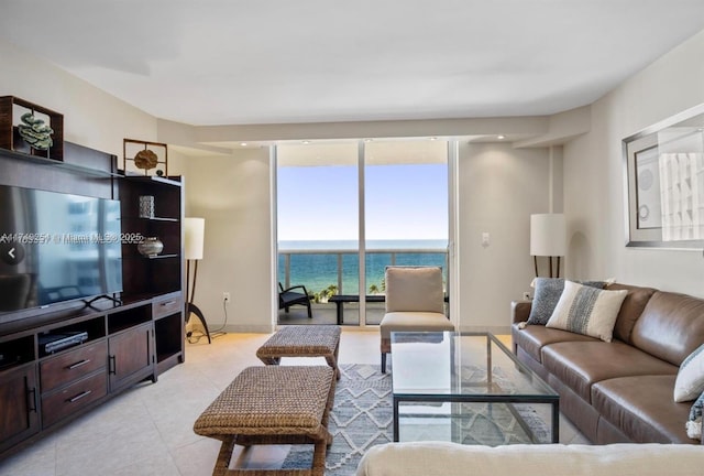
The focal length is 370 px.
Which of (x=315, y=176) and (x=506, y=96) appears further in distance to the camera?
(x=315, y=176)

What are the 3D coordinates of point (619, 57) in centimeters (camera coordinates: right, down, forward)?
(195, -131, 268)

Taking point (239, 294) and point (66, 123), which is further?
point (239, 294)

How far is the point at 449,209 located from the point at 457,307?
1.21 m

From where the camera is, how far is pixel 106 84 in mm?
3078

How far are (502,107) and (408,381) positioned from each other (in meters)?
2.96

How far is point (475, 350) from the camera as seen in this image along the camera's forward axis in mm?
2533

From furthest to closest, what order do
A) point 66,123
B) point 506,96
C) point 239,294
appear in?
point 239,294 → point 506,96 → point 66,123

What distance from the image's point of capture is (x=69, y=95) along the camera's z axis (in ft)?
9.50

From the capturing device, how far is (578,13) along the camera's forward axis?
2137 mm

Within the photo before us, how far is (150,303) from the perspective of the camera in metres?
3.08

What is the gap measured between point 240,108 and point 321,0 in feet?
6.27

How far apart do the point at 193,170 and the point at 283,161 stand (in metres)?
1.13

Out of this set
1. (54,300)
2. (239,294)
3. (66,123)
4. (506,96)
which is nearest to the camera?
(54,300)

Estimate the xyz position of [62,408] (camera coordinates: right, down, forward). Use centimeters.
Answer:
(-174, 102, 221)

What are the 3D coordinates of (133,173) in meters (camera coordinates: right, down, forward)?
(-1.96, -0.58, 3.30)

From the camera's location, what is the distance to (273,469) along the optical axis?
1727mm

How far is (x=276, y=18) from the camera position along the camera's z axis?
2170 mm

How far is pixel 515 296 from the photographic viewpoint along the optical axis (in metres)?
4.38

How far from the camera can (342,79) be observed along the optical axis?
302 centimetres

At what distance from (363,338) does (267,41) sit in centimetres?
316

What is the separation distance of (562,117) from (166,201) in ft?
13.5

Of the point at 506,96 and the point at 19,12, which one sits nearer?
the point at 19,12
